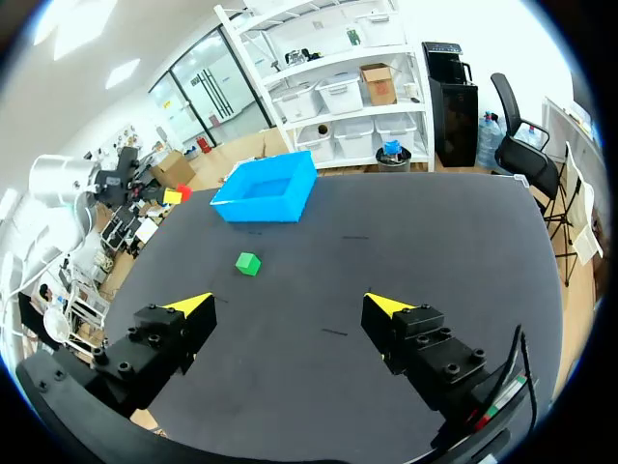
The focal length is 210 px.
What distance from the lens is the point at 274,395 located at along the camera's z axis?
20.4 centimetres

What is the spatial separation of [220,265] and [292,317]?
215 millimetres

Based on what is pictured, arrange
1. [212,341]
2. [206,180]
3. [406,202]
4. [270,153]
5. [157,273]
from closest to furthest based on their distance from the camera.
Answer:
[212,341], [406,202], [157,273], [270,153], [206,180]

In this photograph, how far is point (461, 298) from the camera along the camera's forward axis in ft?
0.64

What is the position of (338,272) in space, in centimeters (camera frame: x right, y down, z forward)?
(6.4, 7.2, 30.7)

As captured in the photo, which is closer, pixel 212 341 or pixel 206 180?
pixel 212 341

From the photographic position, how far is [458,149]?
3.732 feet

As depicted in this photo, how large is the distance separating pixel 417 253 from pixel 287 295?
0.702 ft

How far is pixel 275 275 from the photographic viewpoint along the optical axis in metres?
0.35

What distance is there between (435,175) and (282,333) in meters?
0.42

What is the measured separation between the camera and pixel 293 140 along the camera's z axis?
5.383 feet

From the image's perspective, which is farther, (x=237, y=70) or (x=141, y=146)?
(x=141, y=146)

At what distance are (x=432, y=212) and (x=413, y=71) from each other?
61.52 inches

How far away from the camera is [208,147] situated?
13.187 feet

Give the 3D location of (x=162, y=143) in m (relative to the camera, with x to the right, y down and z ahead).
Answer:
(-3.101, -1.887, 3.692)

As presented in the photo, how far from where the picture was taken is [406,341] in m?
0.06

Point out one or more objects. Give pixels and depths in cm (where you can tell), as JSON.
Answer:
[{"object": "blue box", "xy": [267, 193]}, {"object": "green cube", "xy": [247, 262], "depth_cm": 35.4}]

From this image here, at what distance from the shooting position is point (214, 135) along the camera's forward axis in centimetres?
398.0
